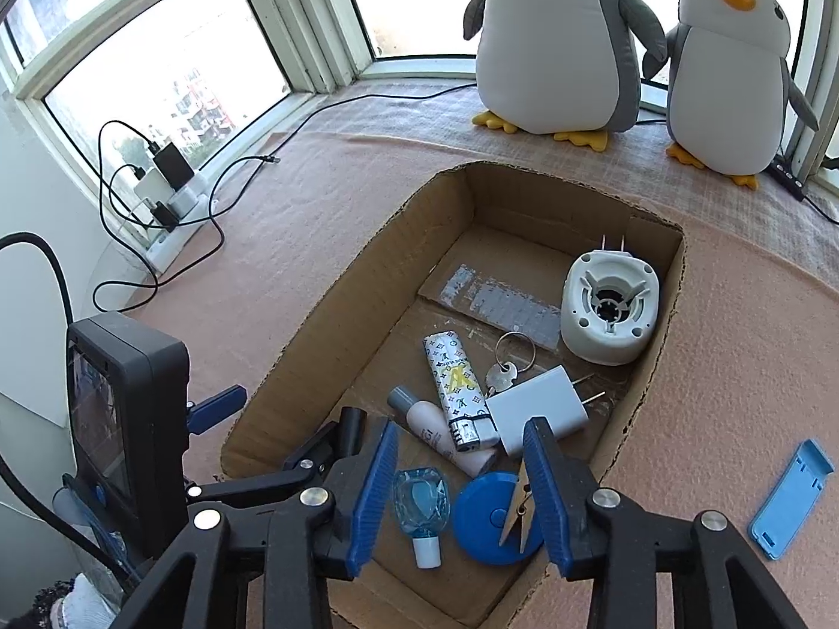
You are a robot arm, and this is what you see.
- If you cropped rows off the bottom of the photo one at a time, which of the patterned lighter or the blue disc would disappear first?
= the blue disc
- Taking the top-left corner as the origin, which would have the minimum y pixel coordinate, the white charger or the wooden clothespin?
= the white charger
